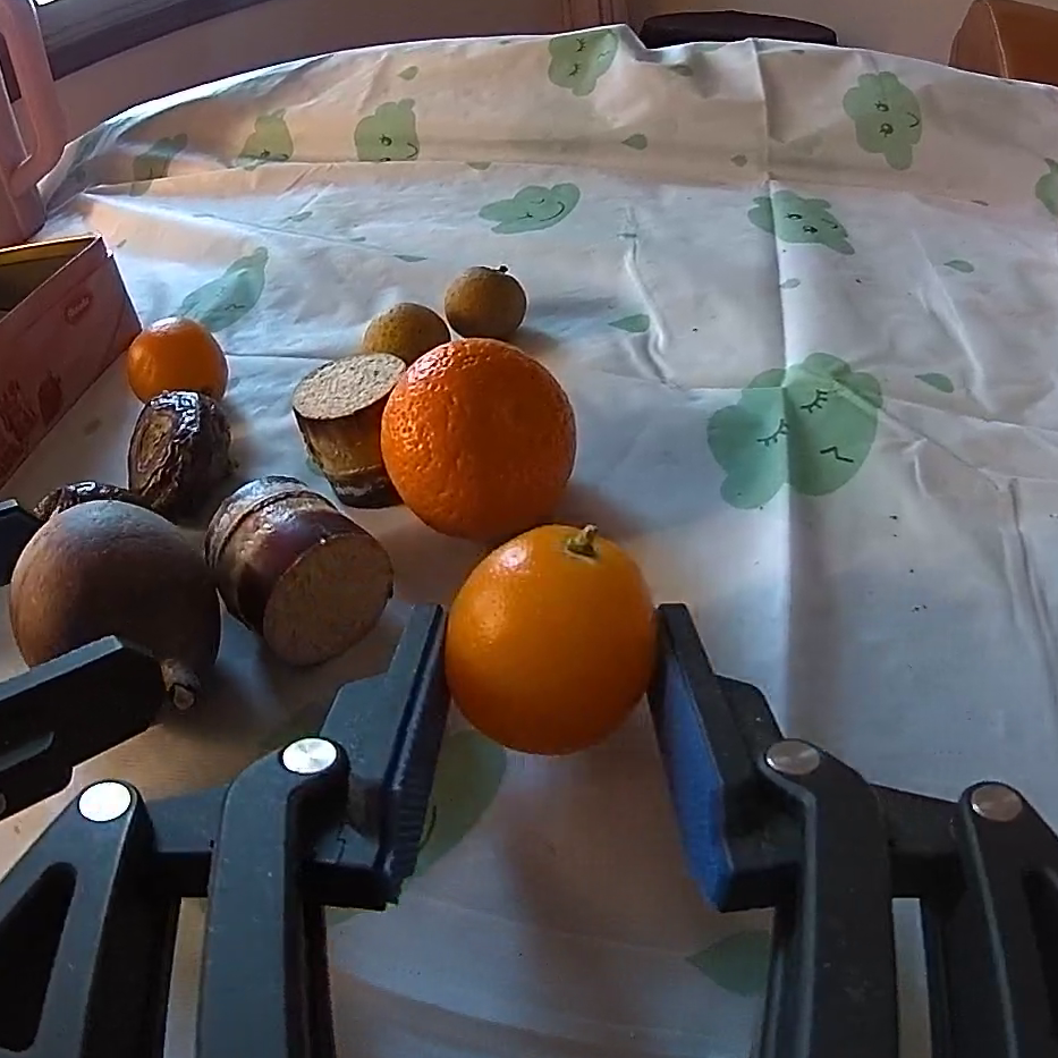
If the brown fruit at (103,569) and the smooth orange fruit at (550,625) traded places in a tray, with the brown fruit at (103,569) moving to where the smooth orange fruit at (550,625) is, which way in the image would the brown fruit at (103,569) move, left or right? right
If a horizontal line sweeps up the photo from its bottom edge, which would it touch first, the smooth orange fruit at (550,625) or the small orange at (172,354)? the smooth orange fruit
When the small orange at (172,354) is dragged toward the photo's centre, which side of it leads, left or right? right
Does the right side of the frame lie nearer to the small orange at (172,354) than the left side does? no
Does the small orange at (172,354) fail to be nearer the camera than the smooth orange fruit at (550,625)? yes
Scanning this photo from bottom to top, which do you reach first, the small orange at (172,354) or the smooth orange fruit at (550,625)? the smooth orange fruit
